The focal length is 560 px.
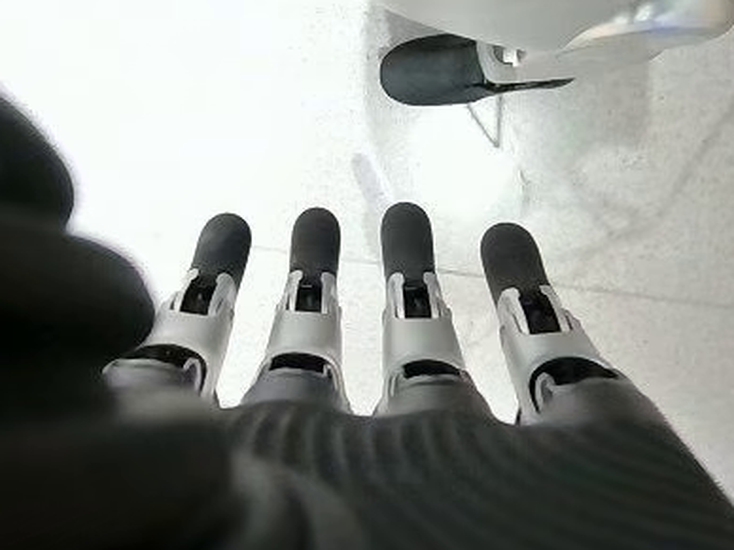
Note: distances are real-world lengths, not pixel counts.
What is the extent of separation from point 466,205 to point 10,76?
480mm

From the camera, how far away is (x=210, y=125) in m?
0.541

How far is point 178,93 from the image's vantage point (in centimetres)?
53.6

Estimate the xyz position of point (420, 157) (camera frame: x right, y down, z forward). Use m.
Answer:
(0.048, -0.107, 0.509)

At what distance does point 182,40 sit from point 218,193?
0.154m

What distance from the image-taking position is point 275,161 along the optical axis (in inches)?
21.37

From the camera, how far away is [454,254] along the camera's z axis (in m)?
0.510

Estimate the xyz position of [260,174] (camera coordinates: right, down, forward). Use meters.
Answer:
(-0.108, -0.100, 0.548)

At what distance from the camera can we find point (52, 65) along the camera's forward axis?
1.756ft

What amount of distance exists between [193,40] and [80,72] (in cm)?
12.8

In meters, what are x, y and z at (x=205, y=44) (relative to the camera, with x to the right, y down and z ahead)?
(-0.158, -0.225, 0.519)

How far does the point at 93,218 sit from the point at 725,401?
607 millimetres

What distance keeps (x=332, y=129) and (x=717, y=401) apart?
0.395 meters

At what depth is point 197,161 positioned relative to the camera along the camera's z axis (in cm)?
55.3

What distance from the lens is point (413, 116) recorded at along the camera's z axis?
0.504m

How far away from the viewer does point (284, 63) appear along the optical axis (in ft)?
1.691

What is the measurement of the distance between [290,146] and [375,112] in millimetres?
90

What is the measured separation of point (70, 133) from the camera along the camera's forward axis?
549 mm
